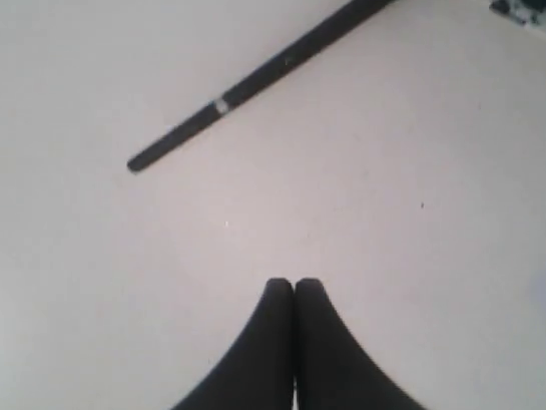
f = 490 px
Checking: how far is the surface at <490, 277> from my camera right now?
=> 25.9cm
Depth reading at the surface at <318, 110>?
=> 24.9cm
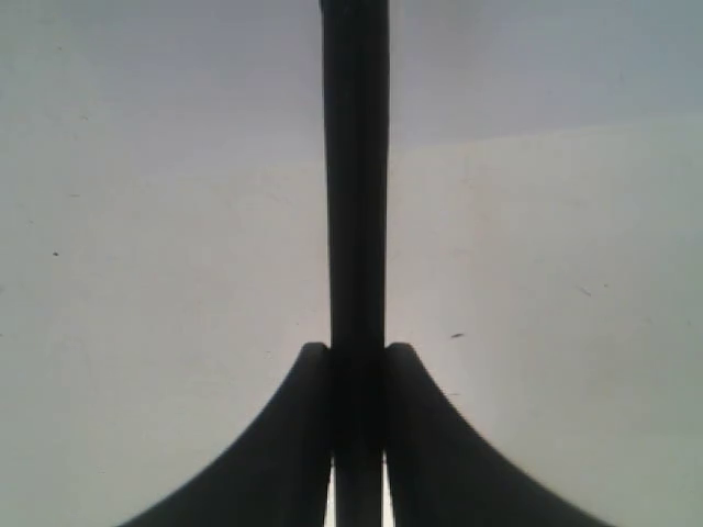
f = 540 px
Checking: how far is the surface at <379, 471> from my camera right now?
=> 10.6cm
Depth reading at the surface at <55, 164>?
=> 17.8cm
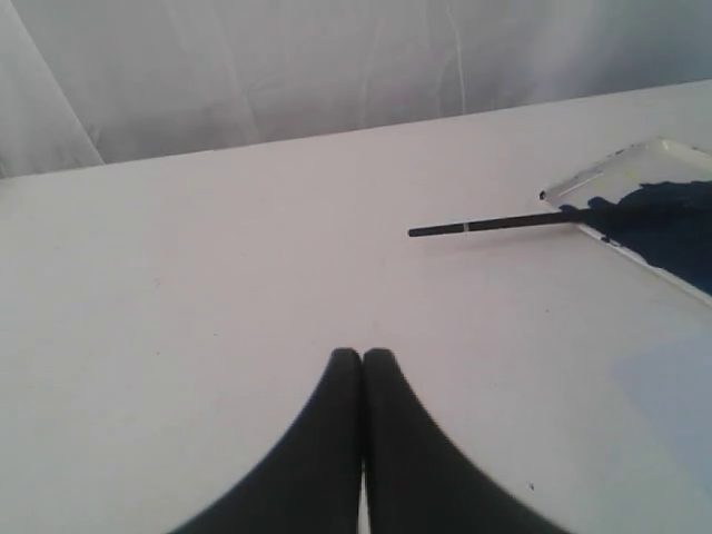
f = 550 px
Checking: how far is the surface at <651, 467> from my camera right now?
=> 35.1cm
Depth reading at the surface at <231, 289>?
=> 55.4cm
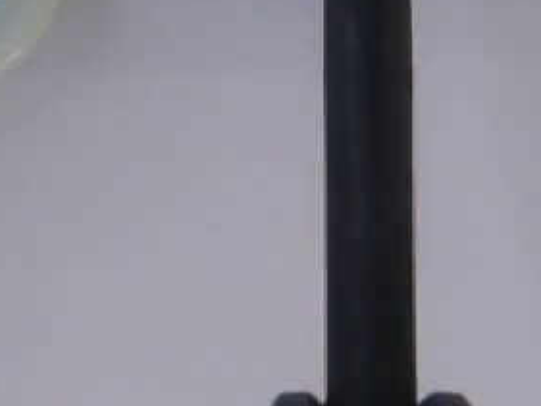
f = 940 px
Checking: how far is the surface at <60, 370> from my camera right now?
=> 23.9cm
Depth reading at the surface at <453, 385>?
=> 23.6cm
